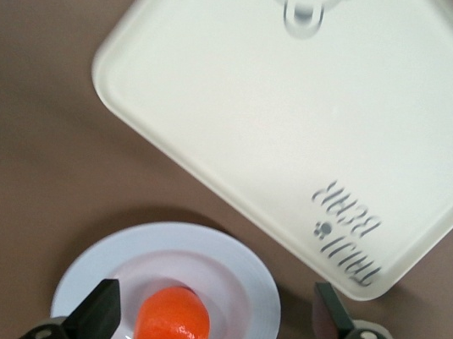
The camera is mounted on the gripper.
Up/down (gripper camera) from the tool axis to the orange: down
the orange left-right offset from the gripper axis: 4.7 centimeters to the left
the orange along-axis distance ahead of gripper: 11.9 centimeters
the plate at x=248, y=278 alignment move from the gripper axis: 2.0 centimeters to the right, then 5.2 centimeters down
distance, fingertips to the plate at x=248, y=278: 16.3 centimeters
